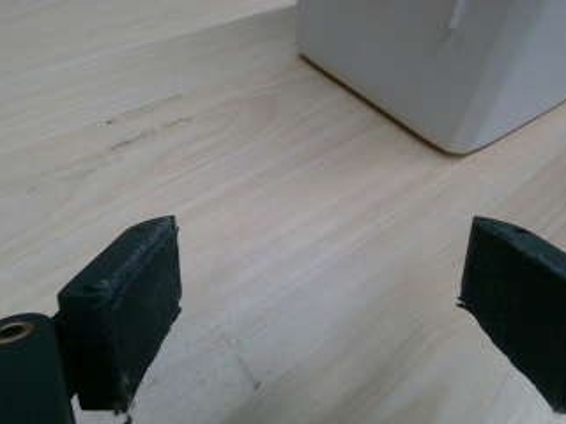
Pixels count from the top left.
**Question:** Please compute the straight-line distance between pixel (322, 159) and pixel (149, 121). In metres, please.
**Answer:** ~0.109 m

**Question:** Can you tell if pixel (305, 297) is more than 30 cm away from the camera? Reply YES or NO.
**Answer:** NO

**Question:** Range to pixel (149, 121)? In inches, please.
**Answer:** ~9.2 in

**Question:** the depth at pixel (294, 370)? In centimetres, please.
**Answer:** ~13.8 cm

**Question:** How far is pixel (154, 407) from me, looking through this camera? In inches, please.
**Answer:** ~5.1 in

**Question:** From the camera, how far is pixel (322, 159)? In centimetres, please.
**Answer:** ~21.4 cm

